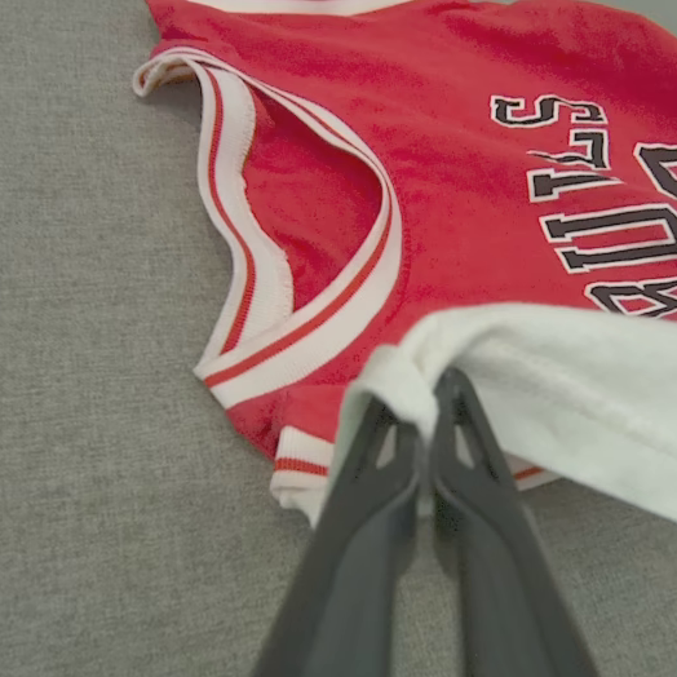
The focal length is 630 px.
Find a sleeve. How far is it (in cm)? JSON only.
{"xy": [641, 405], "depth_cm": 12.4}
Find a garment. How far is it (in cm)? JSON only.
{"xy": [486, 51], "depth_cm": 32.7}
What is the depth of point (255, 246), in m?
0.210
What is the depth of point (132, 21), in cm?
27.6
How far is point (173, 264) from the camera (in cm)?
21.1
